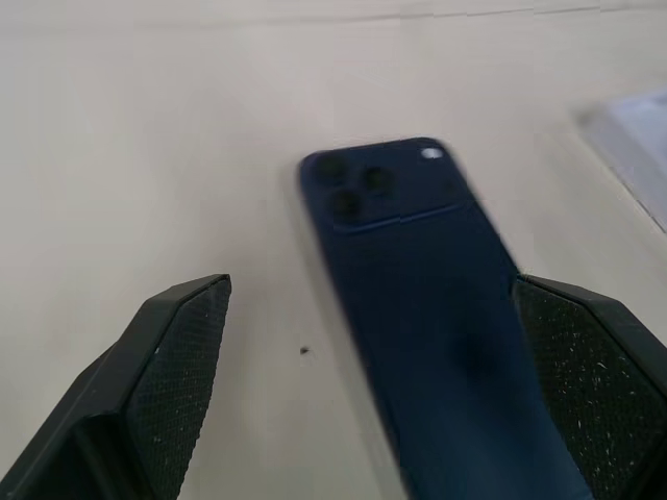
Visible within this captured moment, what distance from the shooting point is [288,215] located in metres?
0.160

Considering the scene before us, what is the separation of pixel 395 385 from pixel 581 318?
0.202 ft

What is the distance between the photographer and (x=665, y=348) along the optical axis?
0.212ft

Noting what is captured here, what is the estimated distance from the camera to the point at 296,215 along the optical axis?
16.1 centimetres

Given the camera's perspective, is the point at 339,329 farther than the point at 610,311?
Yes

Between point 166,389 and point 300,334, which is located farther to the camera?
point 300,334

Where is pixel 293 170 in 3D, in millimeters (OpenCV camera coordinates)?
(-17, -34, 172)

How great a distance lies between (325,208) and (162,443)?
10.6 cm

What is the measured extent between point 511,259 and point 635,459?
10.9 cm

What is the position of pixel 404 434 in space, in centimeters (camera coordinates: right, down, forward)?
(2.0, 5.2, 11.6)

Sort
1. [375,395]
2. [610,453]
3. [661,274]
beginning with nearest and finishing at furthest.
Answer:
1. [610,453]
2. [375,395]
3. [661,274]

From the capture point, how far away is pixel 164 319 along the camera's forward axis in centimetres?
7.1

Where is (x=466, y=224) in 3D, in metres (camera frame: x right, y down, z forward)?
(0.054, -0.011, 0.166)

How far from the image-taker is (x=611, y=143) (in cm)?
23.1

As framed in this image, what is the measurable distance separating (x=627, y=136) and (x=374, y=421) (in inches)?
8.97

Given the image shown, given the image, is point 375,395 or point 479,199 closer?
point 375,395

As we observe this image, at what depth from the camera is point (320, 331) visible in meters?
0.134

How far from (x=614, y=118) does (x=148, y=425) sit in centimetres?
28.6

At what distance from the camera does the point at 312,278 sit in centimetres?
14.6

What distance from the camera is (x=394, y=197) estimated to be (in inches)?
6.53

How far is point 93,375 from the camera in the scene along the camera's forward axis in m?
0.062

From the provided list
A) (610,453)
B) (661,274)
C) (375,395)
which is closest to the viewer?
(610,453)
